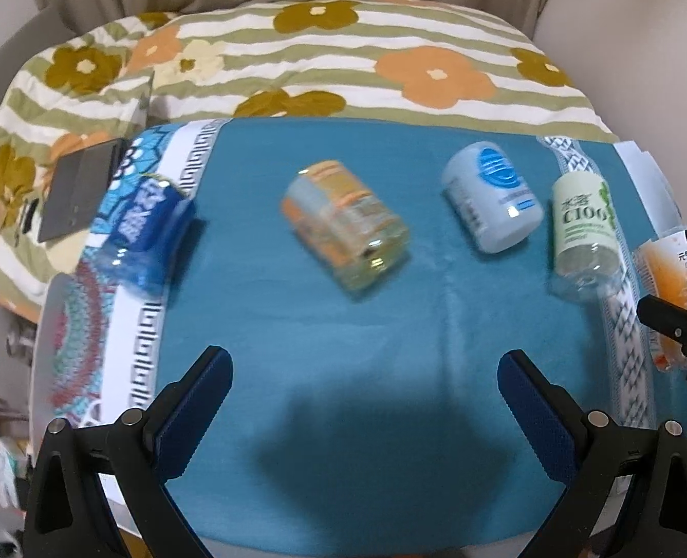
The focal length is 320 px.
Measured from the camera, the spot at x=235, y=11 is 74.0 cm away.
The difference in camera distance, the spot at x=543, y=101 minus the spot at x=202, y=399, is 48.5 cm.
Of the spot at x=113, y=172 and the spot at x=303, y=201, the one farther from the camera is the spot at x=113, y=172.
The segment joining the spot at x=178, y=373 and the spot at x=113, y=172 has a length of 60.6 cm.
Of the pair the spot at x=220, y=57 and the spot at x=178, y=373, the one farther out is the spot at x=220, y=57.
